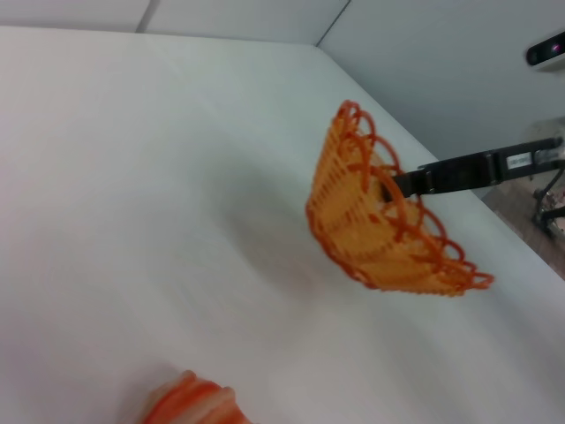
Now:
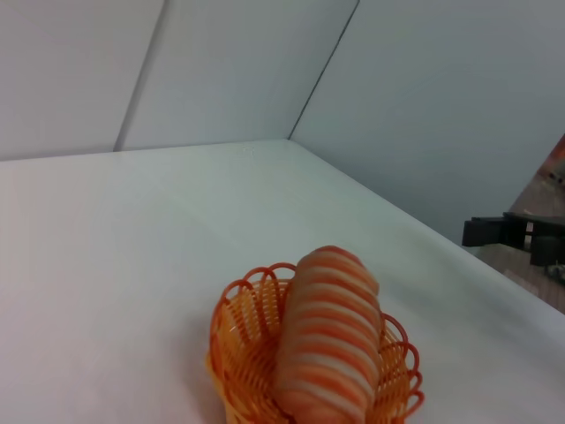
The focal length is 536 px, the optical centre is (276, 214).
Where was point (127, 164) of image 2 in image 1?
[148, 50]
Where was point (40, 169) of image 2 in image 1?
[57, 42]
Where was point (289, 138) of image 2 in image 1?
[316, 45]
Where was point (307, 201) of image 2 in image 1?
[327, 120]
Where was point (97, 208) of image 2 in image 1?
[114, 96]
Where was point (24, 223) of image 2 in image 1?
[38, 103]
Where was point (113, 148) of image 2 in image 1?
[136, 28]
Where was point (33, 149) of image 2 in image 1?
[52, 18]
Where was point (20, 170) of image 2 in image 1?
[37, 40]
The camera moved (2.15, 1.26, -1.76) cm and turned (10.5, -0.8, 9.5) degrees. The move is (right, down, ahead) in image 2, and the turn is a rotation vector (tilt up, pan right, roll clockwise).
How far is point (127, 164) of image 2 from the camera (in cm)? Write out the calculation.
Same point in image 1: (148, 50)
Lens distortion: small
With the camera's turn undone = (148, 50) rotated by (-10.5, 0.8, -9.5) degrees = (144, 174)
Disparity in x = 144 - 127 = 17 px
Pixels from centre = 144 - 276 = -132 px
Depth = (focal length * move right - pixels from centre * move ahead) / disparity = (536 * 2.15 - (-132) * (-1.76)) / 17 = (1152.4 - 232.32) / 17 = 920.08 / 17 = 54.1 cm
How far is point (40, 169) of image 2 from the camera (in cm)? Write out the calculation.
Same point in image 1: (57, 42)
Lens distortion: small
With the camera's turn undone = (57, 42) rotated by (-10.5, 0.8, -9.5) degrees = (57, 181)
Disparity in x = 57 - 40 = 17 px
Pixels from centre = 57 - 276 = -219 px
Depth = (focal length * move right - pixels from centre * move ahead) / disparity = (536 * 2.15 - (-219) * (-1.76)) / 17 = (1152.4 - 385.44) / 17 = 766.96 / 17 = 45.1 cm
